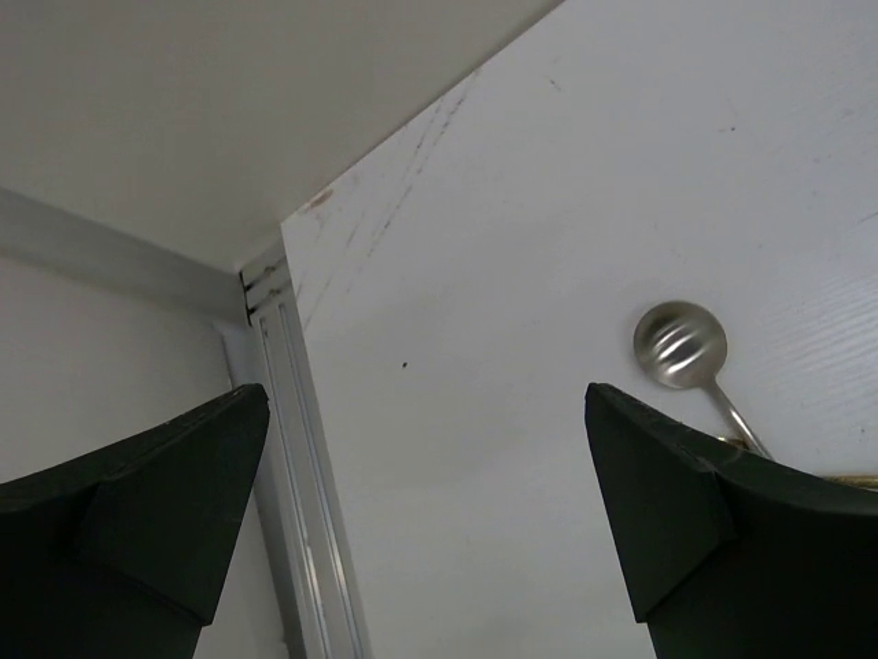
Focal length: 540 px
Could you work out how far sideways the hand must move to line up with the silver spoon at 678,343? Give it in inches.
right 5.5 inches
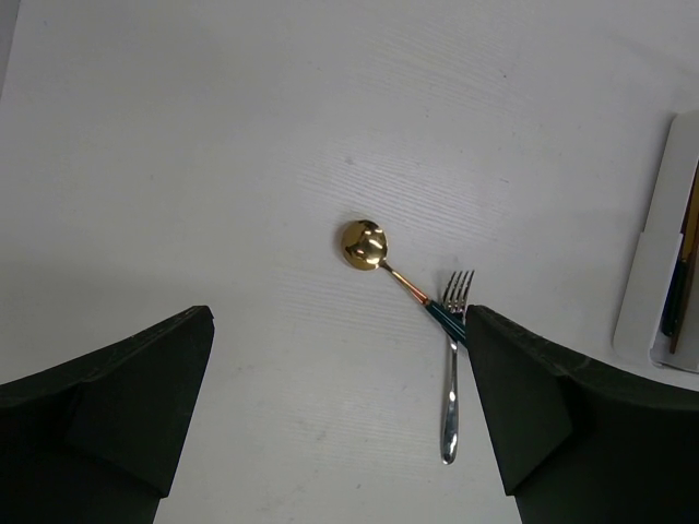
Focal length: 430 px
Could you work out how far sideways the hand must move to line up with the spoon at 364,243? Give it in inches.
right 0.6 inches
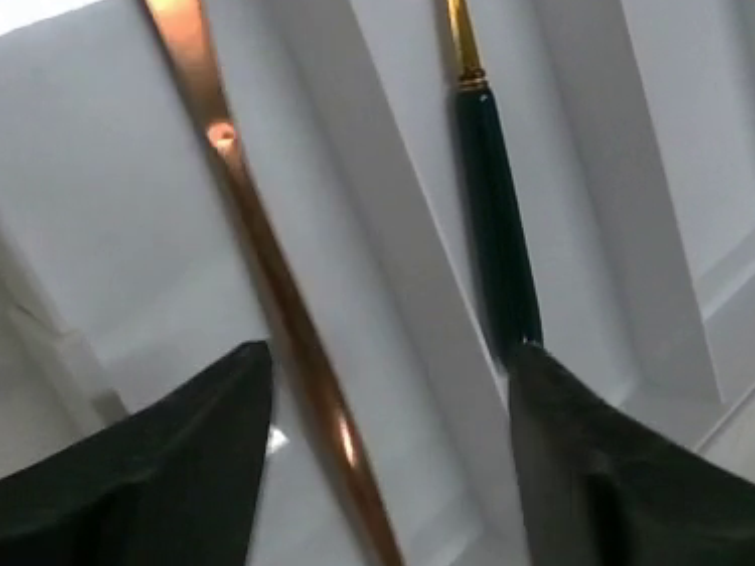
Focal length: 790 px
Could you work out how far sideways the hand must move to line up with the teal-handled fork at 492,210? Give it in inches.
right 1.1 inches
